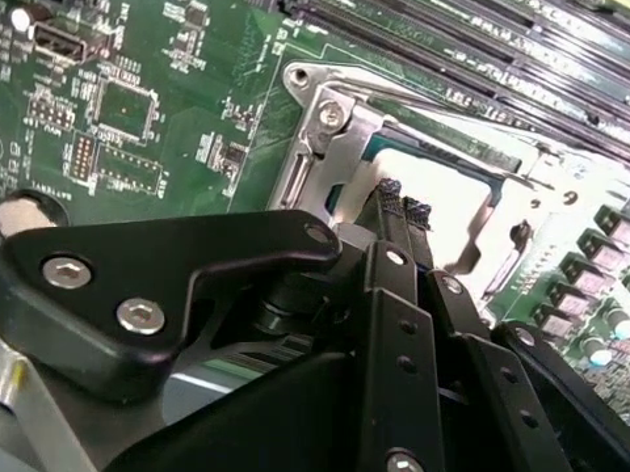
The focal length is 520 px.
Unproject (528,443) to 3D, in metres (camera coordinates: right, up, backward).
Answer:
(0.031, -0.031, -0.073)

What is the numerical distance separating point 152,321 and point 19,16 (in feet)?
0.364

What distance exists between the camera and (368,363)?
7.8 centimetres

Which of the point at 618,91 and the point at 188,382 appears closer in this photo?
the point at 618,91

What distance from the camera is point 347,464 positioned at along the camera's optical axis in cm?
6.3

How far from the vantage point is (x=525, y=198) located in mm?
161

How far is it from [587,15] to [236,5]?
0.095 m

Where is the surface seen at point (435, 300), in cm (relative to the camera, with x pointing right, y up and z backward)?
(2.7, -1.5, -11.5)

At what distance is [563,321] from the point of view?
0.589 feet

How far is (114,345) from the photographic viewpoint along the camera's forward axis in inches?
2.64

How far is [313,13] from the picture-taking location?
0.142 meters

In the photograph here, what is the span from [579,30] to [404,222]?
7.1 cm

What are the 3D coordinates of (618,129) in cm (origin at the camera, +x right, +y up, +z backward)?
(9.1, 3.2, -15.1)

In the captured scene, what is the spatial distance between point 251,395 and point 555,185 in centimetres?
12.9

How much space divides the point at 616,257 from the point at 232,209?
0.128 m

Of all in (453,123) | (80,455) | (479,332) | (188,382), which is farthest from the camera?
(188,382)

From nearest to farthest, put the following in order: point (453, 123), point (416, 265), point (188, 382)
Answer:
1. point (416, 265)
2. point (453, 123)
3. point (188, 382)

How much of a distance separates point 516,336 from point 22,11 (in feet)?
0.483

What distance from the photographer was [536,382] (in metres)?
0.104

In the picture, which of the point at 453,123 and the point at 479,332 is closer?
the point at 479,332

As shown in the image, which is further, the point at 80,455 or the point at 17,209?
the point at 17,209

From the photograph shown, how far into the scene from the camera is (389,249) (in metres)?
0.124

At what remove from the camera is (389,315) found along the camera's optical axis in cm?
9.1
